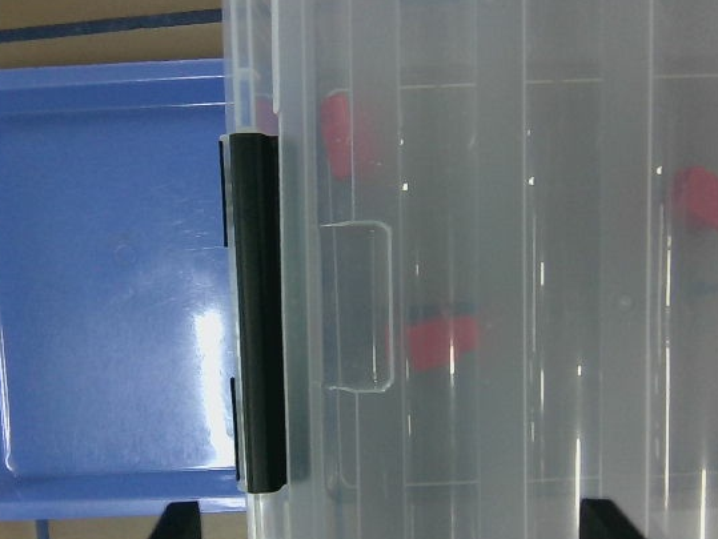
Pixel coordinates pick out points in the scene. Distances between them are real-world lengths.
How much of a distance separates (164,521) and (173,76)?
0.378 meters

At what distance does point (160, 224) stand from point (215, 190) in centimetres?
4.9

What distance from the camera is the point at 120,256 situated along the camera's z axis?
47.1 centimetres

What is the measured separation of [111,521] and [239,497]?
111mm

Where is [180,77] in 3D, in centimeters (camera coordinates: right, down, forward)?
(-12.8, -13.8, 44.3)

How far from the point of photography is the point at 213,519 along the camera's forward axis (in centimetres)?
47.9

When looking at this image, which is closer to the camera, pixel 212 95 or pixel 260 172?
pixel 260 172

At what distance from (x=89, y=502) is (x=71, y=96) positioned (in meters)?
0.304

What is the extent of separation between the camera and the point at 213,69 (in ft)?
1.452

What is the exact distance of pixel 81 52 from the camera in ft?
1.534

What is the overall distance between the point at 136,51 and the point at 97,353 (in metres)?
0.233

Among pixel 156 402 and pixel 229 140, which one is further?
pixel 156 402

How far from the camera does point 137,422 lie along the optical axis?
475 millimetres

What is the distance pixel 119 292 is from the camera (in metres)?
0.471

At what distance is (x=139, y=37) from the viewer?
18.39 inches

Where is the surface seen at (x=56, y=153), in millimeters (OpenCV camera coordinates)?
(-231, -88, 467)

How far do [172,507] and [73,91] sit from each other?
398 millimetres

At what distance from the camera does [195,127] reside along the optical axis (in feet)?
1.533

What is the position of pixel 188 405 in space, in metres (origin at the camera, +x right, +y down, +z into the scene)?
(-0.133, 0.106, 0.475)

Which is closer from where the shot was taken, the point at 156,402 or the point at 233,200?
the point at 233,200

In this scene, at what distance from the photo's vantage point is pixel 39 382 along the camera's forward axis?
1.552 feet
